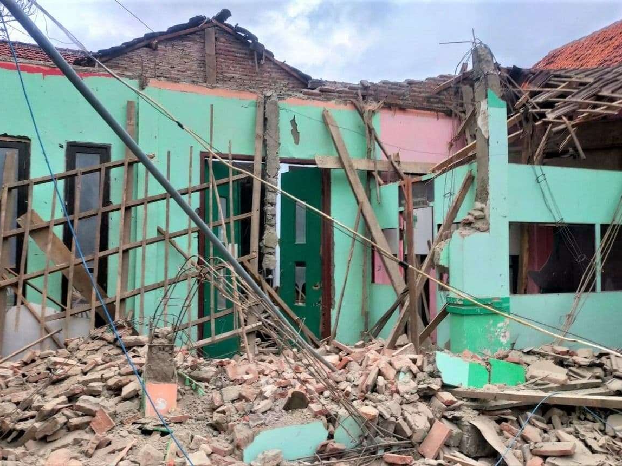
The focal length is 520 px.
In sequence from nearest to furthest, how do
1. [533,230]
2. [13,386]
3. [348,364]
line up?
[13,386] < [348,364] < [533,230]

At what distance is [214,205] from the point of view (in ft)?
27.8

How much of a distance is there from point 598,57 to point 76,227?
1194 cm

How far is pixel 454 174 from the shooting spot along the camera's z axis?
7.65 m

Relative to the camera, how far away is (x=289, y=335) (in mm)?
4851

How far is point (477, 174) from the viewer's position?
7.29m

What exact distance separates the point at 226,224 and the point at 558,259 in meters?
5.95

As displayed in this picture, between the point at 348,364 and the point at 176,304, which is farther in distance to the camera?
the point at 176,304

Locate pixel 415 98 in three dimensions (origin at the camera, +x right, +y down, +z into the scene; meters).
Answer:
(1.96, -2.52, 9.71)

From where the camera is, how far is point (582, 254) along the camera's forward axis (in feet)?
27.5

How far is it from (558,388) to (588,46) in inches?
438

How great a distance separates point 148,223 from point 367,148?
3963 millimetres

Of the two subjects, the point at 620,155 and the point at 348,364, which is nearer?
the point at 348,364

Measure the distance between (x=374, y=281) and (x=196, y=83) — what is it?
461 centimetres

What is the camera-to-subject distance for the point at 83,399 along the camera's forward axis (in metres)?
4.68

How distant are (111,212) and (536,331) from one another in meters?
6.47

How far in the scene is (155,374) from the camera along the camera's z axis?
15.8 feet

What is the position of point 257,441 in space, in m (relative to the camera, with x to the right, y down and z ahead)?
(-0.45, 1.77, 4.39)

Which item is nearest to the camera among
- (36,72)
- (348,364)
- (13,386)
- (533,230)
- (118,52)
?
(13,386)

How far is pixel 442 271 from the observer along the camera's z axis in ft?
24.3

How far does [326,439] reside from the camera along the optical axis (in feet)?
15.5

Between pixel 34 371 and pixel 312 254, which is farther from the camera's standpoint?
pixel 312 254

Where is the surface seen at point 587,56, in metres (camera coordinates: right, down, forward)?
(6.83, -4.37, 12.73)
